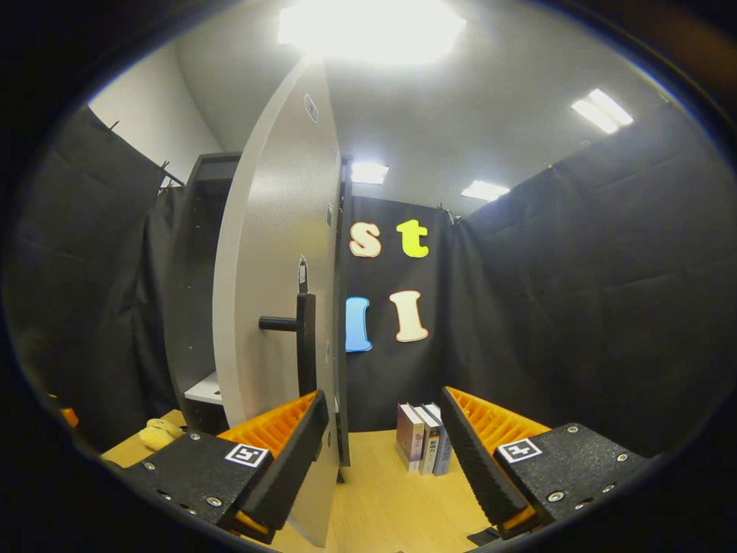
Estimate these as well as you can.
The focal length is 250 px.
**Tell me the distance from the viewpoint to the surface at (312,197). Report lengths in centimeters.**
That's 28 centimeters.

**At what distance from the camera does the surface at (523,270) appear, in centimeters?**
The camera is 90 centimeters from the surface at (523,270).

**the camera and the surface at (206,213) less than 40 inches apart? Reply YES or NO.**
YES

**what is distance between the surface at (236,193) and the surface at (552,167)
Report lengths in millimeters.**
It's about 1164 millimeters.

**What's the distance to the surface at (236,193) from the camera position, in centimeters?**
Its depth is about 12 centimeters.

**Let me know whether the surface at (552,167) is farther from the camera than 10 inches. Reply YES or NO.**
YES

